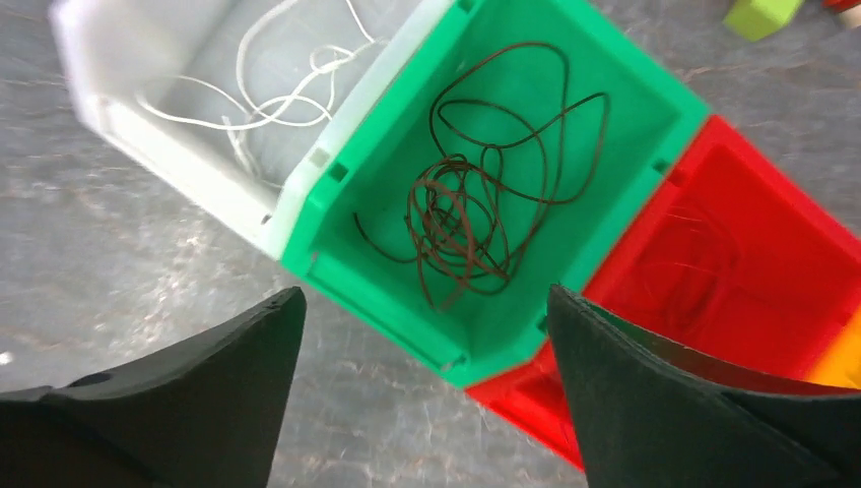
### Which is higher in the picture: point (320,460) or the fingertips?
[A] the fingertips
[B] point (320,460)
A

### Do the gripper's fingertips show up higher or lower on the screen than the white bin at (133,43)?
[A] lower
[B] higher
A

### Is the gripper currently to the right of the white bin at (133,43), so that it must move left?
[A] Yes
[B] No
A

